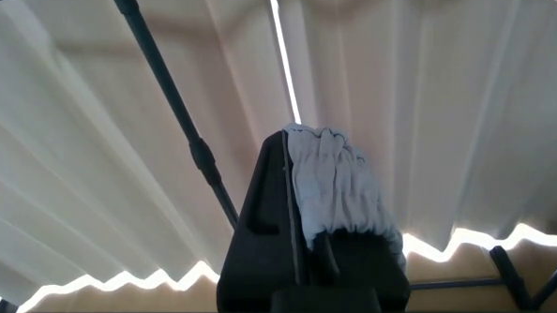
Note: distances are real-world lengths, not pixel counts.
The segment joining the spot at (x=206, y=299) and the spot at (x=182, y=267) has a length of 15.5 cm.
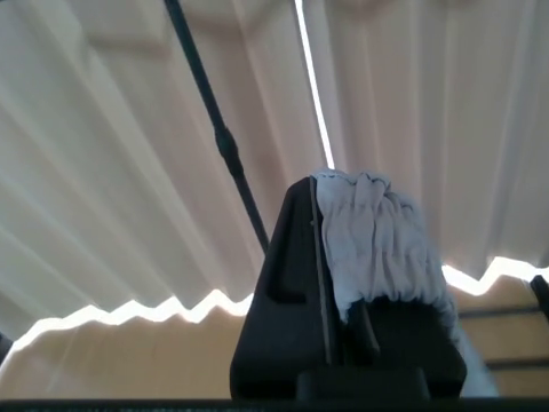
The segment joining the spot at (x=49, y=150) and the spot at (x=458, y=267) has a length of 117.5 cm.
